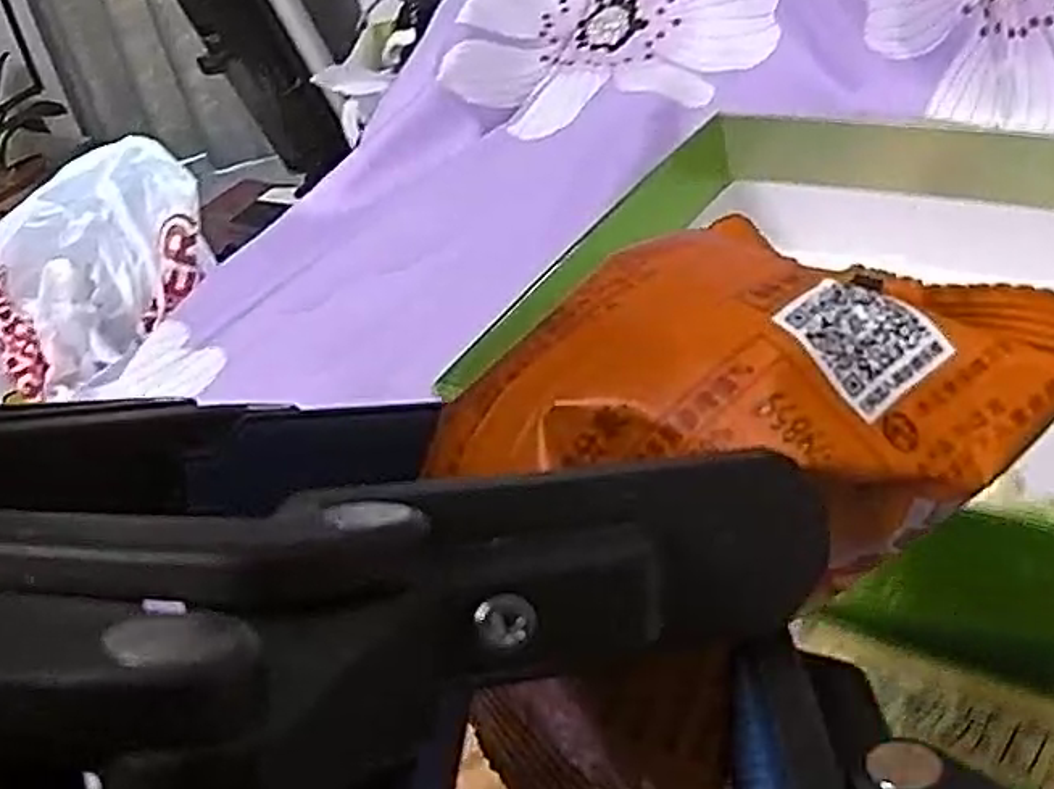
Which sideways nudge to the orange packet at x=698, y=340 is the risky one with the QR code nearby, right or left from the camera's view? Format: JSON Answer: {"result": "right"}
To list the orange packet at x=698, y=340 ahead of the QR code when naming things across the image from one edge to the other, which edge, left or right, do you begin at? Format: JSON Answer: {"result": "left"}
